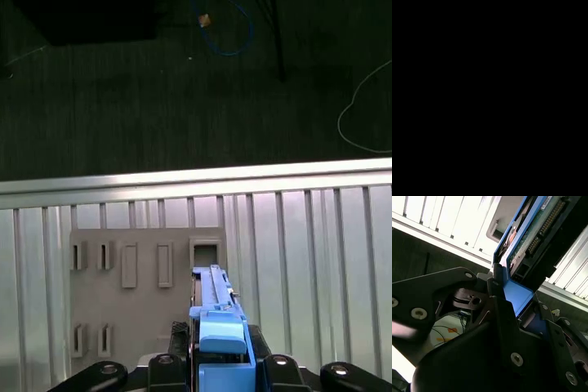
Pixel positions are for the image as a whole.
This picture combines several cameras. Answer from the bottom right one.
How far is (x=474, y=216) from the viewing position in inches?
15.12

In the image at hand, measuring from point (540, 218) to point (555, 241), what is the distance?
2.6 cm

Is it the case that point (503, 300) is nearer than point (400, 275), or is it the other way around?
point (503, 300)

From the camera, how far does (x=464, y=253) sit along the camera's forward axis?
1.444ft

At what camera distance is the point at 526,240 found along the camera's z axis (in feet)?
0.433

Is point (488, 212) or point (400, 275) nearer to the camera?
point (488, 212)

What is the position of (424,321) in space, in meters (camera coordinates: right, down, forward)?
(-0.026, 0.011, 0.067)

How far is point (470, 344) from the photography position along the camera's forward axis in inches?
2.78

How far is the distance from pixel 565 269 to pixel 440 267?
105.5 centimetres

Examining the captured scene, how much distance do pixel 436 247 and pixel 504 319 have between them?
125.4 cm

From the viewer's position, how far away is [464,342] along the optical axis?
0.230ft

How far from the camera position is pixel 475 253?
439mm

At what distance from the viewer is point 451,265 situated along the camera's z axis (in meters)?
1.280

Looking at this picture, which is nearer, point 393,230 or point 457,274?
point 457,274

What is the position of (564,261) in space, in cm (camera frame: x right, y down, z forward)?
(20.5, -9.0, 43.3)

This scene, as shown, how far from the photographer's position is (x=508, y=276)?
0.131 m

